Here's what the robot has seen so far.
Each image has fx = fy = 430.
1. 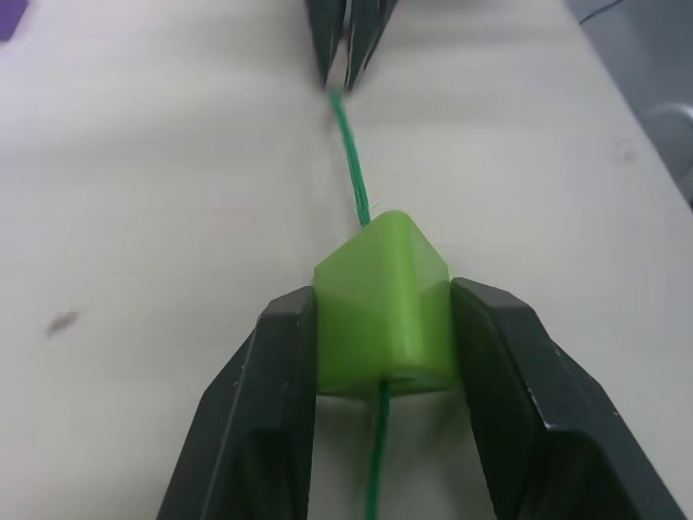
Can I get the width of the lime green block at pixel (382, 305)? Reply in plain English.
28 mm

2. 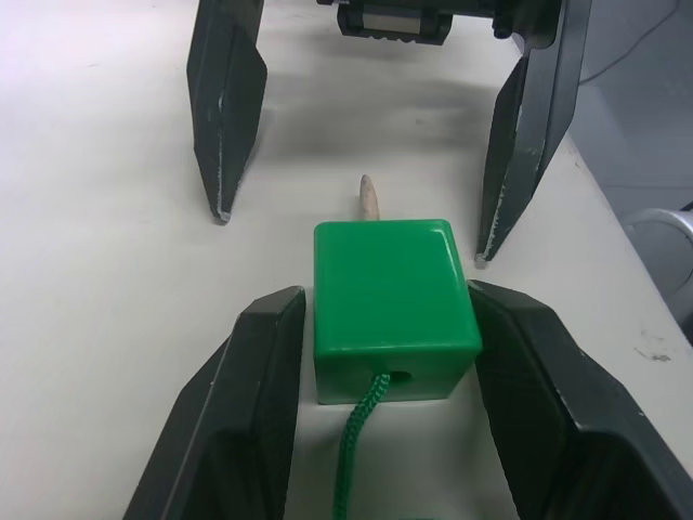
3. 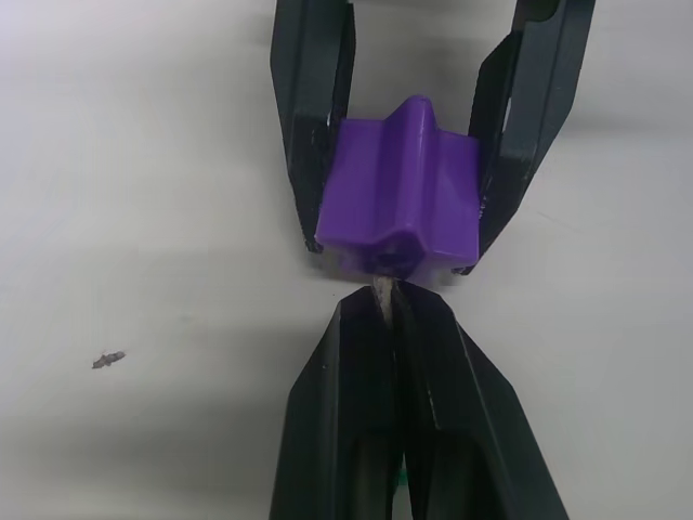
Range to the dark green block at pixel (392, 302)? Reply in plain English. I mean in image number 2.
Estimated at 80 mm.

